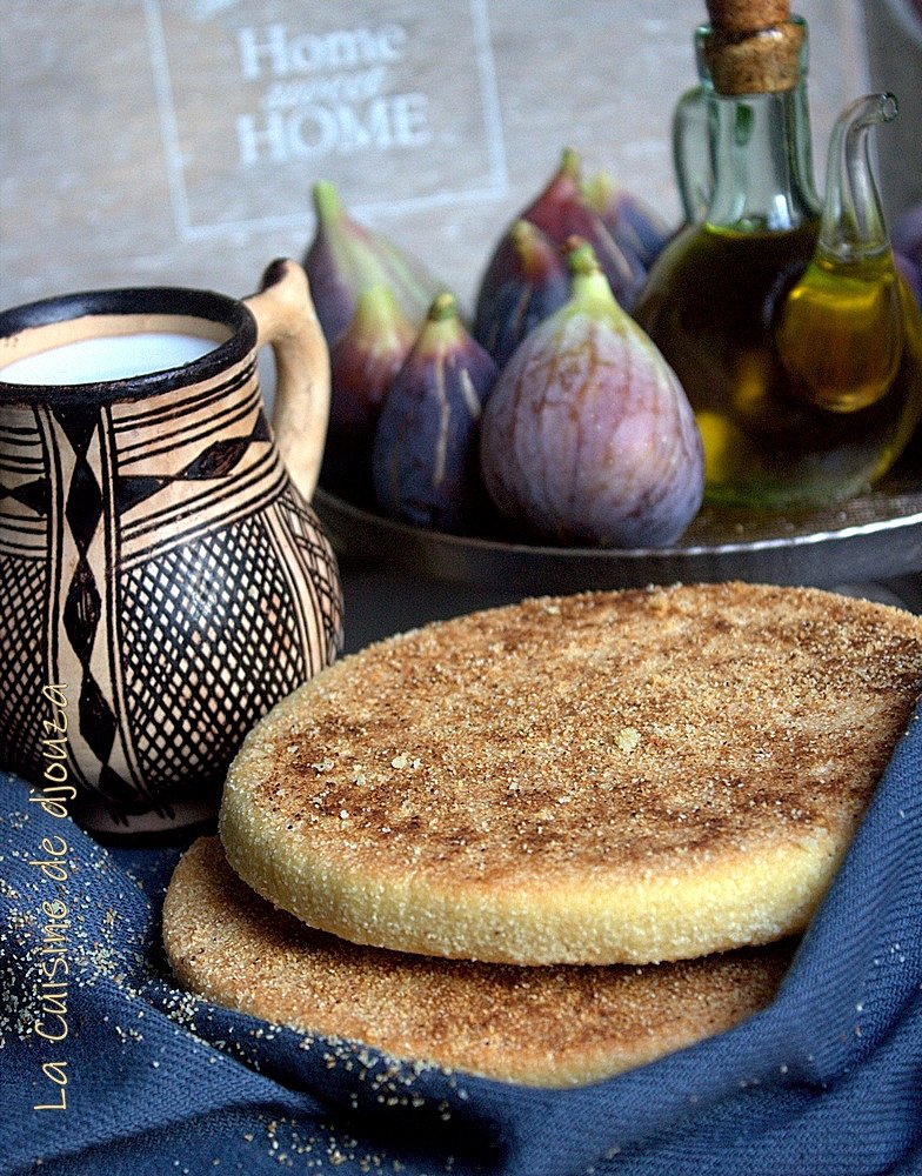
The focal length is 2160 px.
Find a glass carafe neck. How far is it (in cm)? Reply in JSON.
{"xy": [760, 154], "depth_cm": 52.3}
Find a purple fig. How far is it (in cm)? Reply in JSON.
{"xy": [593, 427], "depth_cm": 49.5}
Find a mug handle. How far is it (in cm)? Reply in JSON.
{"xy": [295, 368], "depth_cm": 49.3}
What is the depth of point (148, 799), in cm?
45.4
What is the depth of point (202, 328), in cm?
46.3
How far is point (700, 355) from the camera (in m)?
0.52
